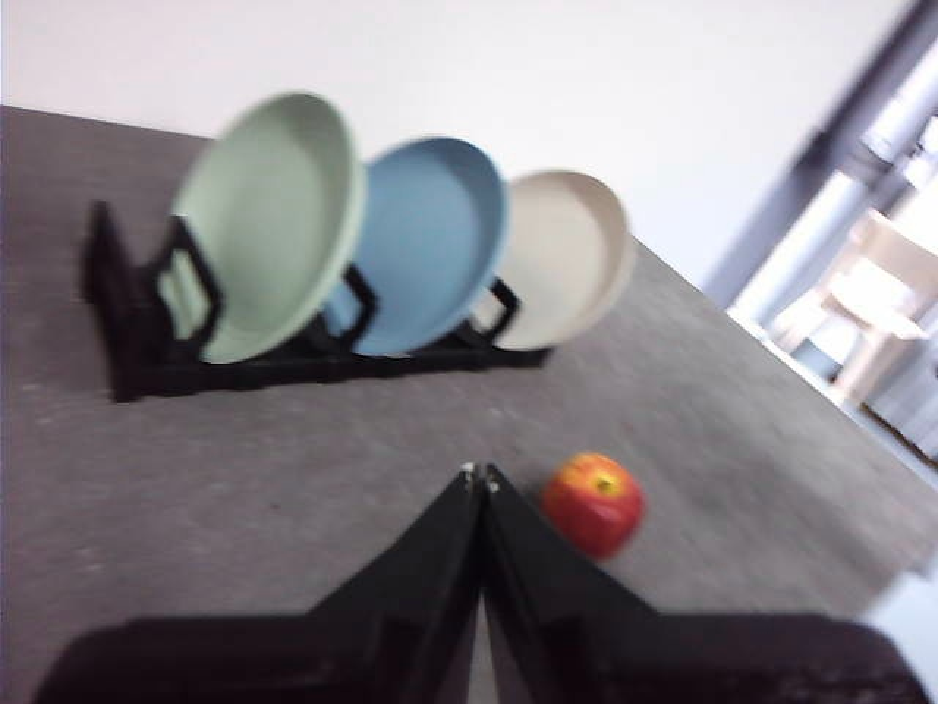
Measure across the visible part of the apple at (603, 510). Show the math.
Actual size: about 6.8 cm
Edge pixels: (556, 470), (632, 535)
Size in the image = sqrt((632 - 556)^2 + (535 - 470)^2) = 100 px
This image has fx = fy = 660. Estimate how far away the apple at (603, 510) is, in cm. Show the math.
Depth = focal length * actual size / size in the image = 660 * 6.8 / 100 = 44.9 cm
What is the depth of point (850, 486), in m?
0.77
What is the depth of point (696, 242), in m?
1.55
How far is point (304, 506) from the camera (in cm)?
42.6
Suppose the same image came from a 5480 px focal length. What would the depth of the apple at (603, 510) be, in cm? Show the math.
Depth = focal length * actual size / size in the image = 5480 * 6.8 / 100 = 372.6 cm
